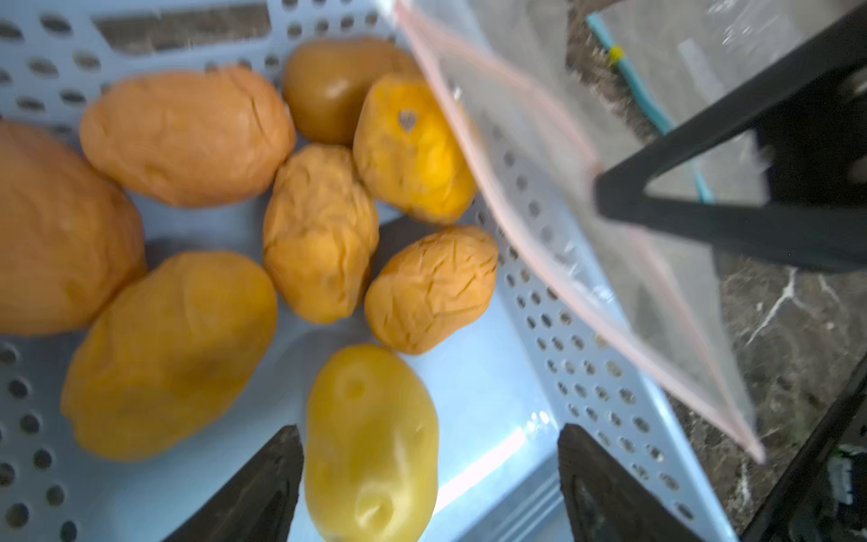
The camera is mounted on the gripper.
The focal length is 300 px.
1. To grab the potatoes, should the gripper head left or right in the camera's view?
left
2. Which sideways direction, right or left, would bring the gripper nearer to the potatoes as the camera sees it?
left
